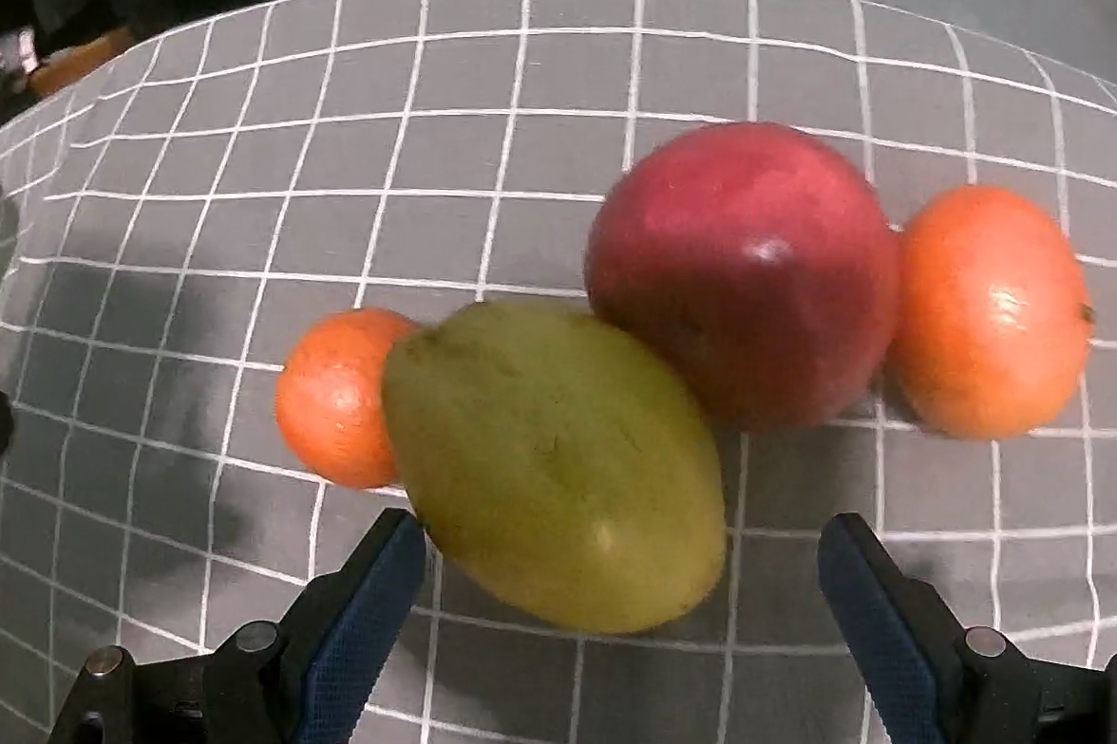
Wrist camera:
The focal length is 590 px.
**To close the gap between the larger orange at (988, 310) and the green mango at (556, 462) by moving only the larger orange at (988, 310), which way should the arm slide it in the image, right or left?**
left

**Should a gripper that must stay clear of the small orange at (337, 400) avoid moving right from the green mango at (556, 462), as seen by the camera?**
no

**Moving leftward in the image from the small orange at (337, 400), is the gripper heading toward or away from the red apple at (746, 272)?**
away from

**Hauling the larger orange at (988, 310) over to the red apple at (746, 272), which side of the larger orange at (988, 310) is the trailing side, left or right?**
right

